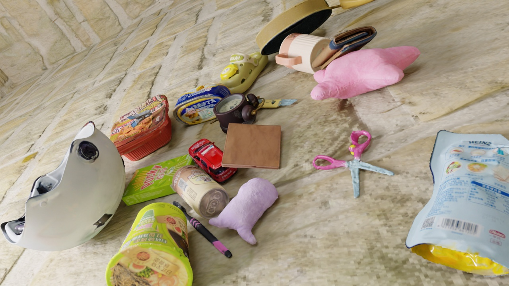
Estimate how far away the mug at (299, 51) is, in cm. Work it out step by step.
Opposite edges: (276, 54), (318, 70)
Physical size ≈ 9.8 cm
Size in the image = sqrt((318 - 276)^2 + (70 - 54)^2) = 45 px
Focal length ≈ 360 px
Distance from the camera = focal length * physical size / size in the image = 360 * 9.8 / 45 = 78.4 cm
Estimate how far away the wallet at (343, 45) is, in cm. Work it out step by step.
Opposite edges: (311, 64), (375, 29)
Physical size ≈ 14.2 cm
Size in the image = sqrt((375 - 311)^2 + (64 - 29)^2) = 73 px
Distance from the camera = focal length * physical size / size in the image = 360 * 14.2 / 73 = 70.0 cm
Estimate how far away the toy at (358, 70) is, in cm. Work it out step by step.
Opposite edges: (314, 87), (419, 54)
Physical size ≈ 20.3 cm
Size in the image = sqrt((419 - 314)^2 + (87 - 54)^2) = 110 px
Distance from the camera = focal length * physical size / size in the image = 360 * 20.3 / 110 = 66.4 cm
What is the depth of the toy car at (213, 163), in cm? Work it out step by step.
Opposite edges: (195, 142), (229, 178)
Physical size ≈ 9.3 cm
Size in the image = sqrt((229 - 195)^2 + (178 - 142)^2) = 50 px
Distance from the camera = focal length * physical size / size in the image = 360 * 9.3 / 50 = 67.0 cm
